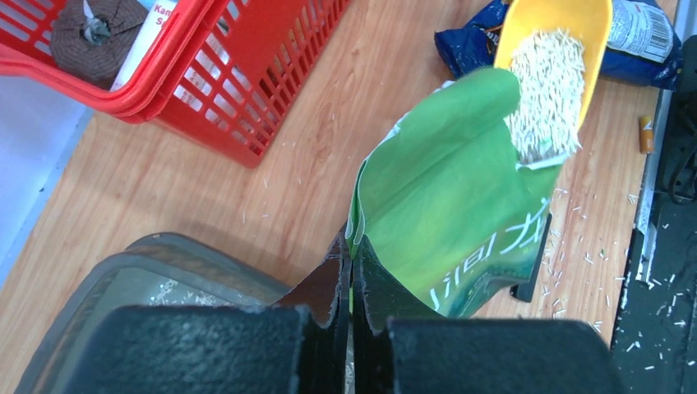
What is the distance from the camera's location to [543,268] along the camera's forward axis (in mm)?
385

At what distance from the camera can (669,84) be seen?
0.390 metres

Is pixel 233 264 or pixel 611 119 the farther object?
pixel 611 119

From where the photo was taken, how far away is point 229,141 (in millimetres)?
360

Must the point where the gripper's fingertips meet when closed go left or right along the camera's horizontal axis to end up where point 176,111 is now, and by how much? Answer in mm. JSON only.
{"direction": "left", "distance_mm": 131}

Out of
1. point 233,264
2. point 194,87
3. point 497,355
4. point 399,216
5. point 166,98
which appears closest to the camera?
point 497,355

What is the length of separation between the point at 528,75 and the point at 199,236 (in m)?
0.394

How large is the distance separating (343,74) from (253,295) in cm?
30.3

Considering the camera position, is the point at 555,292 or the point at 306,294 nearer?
the point at 306,294

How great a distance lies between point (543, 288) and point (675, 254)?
0.459 ft

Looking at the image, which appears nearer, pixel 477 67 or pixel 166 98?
pixel 166 98

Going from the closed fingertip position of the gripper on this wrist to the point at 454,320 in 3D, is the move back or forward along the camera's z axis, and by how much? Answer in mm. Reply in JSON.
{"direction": "back", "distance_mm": 117}

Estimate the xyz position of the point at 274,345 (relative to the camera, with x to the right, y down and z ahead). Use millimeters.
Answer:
(-7, 13, 31)

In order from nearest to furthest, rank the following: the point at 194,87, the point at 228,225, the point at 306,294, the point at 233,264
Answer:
the point at 306,294 → the point at 194,87 → the point at 233,264 → the point at 228,225

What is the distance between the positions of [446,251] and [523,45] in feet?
0.460

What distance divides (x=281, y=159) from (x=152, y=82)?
237 millimetres

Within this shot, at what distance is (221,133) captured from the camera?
0.337 meters

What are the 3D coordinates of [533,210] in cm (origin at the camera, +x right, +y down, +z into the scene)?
(10.8, 0.6, 21.5)

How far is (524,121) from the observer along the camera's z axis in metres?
0.207

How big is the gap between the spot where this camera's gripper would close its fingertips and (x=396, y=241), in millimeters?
26

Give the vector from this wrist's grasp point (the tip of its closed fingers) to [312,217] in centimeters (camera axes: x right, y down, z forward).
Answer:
(-4.9, 0.4, 28.0)

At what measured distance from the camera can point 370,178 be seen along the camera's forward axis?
135 millimetres

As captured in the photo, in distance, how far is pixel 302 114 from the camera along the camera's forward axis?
464 mm

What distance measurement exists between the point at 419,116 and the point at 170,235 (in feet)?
1.060

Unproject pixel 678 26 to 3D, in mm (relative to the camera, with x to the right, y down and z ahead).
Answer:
(395, -213, 430)

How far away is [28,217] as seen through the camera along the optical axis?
492mm

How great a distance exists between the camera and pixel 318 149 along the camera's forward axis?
449mm
